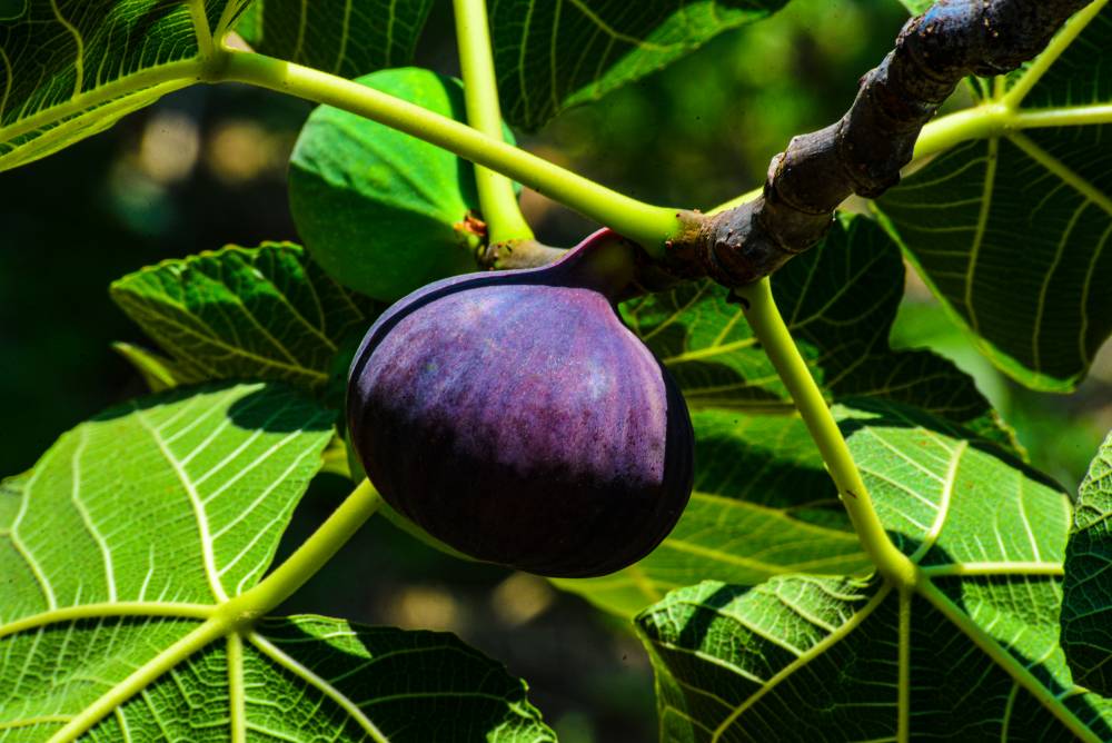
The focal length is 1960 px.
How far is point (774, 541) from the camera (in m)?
0.39
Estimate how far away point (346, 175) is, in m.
0.33
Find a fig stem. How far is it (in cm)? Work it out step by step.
Location: (463, 146)
Edge pixels: (226, 52), (679, 233)
Apparent size = √((679 − 226)² + (233 − 52)²) = 488 px
Actual size ≈ 6.9 cm
Depth = focal length × actual size ÷ apparent size = 1960 × 6.9 ÷ 488 = 27.7 cm
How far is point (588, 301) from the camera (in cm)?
27.3
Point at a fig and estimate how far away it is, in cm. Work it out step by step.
Location: (524, 417)
Edge pixels: (374, 327), (681, 507)
Apparent size = √((681 − 374)² + (507 − 327)²) = 356 px
Actual size ≈ 4.8 cm
Depth = focal length × actual size ÷ apparent size = 1960 × 4.8 ÷ 356 = 26.4 cm
